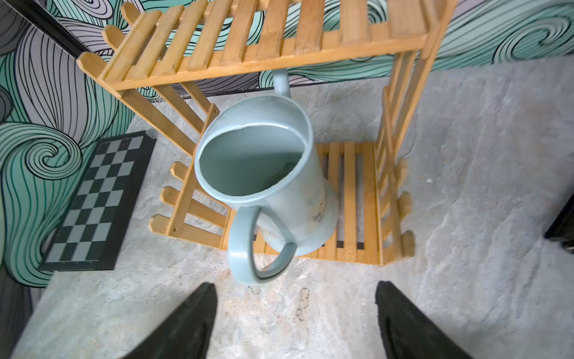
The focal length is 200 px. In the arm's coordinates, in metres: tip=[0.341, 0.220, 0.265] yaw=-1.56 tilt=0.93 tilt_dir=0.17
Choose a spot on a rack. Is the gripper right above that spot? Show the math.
Rack: at (144, 64)
Going straight down, the gripper lands at: (327, 285)
Error right in the image ~ -0.147 m
Error up in the image ~ 0.182 m
Image right, in the arm's axes = (cos(yaw), sin(yaw)) = (cos(-1.56), sin(-1.56)) = (0.011, -1.000)
Image up, in the arm's axes = (-sin(yaw), cos(yaw)) = (1.000, 0.011)
Move = error right * image right + error up * image up = -0.147 * (0.011, -1.000) + 0.182 * (1.000, 0.011) = (0.180, 0.149) m
Goal = tip + move = (0.341, 0.220) + (0.180, 0.149) = (0.521, 0.369) m
Distance to move = sqrt(0.180**2 + 0.149**2) = 0.234 m
Lined up (within 0.02 m)? 0.234 >= 0.02, so no
